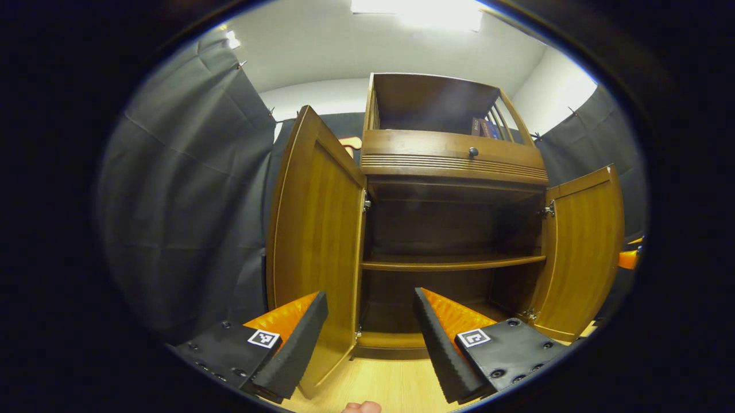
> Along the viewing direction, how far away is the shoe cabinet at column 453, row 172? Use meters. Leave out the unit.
0.392
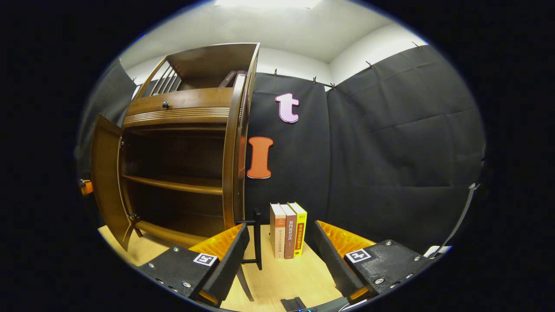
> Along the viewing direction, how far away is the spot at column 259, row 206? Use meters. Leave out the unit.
0.978
